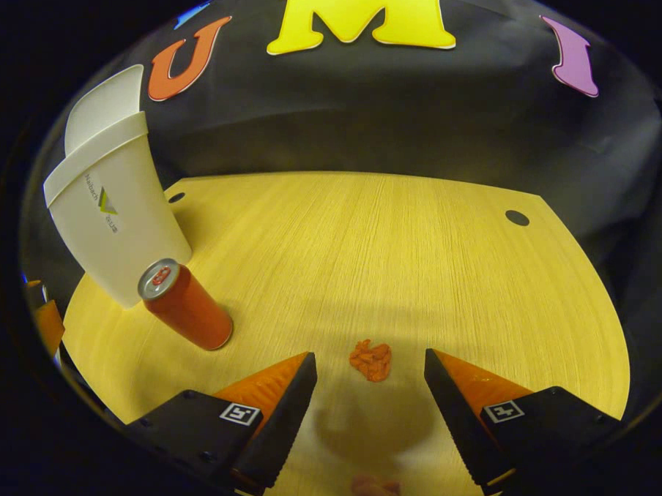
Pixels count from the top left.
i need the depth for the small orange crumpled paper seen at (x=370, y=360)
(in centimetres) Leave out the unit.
19.7
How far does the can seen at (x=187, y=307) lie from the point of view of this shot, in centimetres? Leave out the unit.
18.1
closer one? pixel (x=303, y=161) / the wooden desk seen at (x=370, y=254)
wooden desk seen at (x=370, y=254)
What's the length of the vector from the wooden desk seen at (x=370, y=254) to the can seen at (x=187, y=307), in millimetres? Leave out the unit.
244
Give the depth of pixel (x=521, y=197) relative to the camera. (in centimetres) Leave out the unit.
40.9
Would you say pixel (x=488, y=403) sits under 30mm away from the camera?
no
